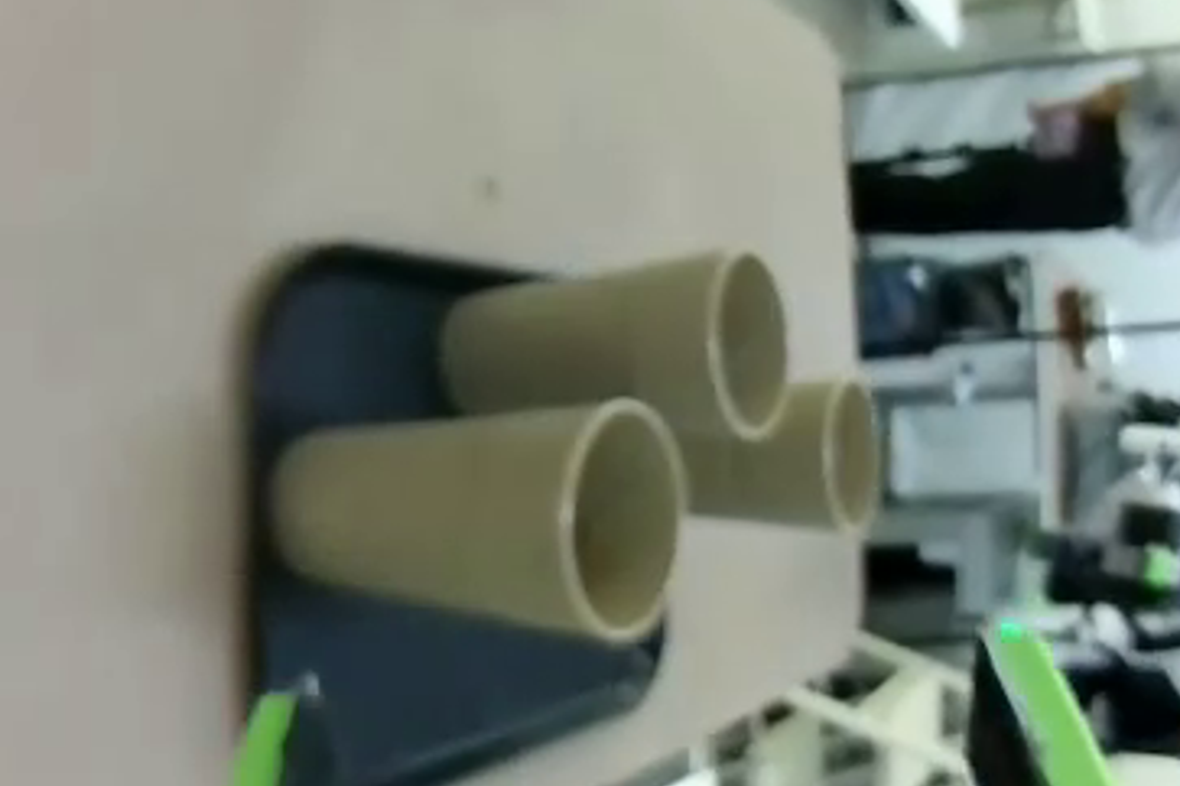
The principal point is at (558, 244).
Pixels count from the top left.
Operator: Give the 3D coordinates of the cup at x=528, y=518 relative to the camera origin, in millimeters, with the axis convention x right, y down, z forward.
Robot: (-11, 95, 407)
